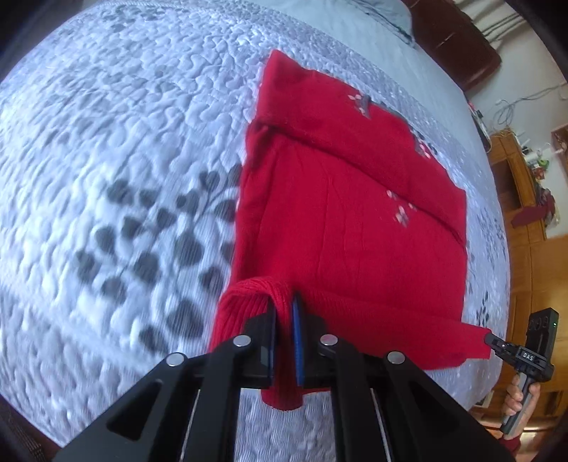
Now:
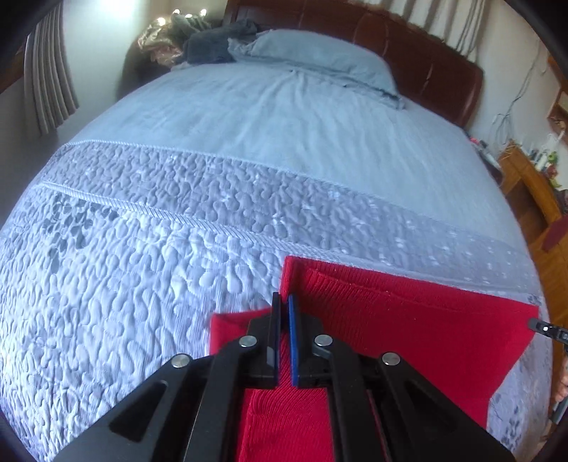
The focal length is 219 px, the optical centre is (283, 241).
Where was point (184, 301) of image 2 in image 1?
[245, 46]
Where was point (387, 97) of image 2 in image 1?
[401, 34]
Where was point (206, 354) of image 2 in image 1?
[258, 71]
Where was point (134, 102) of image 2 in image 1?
out of view
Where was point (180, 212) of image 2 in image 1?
[243, 19]
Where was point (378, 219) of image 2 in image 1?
[377, 76]
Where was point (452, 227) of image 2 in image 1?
[433, 117]
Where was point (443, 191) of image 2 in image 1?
[430, 98]
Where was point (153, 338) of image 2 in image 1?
[216, 55]
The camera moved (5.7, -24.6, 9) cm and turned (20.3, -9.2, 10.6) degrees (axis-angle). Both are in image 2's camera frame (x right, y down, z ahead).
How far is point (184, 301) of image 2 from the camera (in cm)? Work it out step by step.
Match in image 1: (245, 46)
Lens distortion: too large to triangulate
Depth by eye: about 22.3 cm
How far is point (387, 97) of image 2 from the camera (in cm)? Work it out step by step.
Match in image 1: (401, 34)
Lens distortion: too large to triangulate
Depth by eye: about 74.8 cm
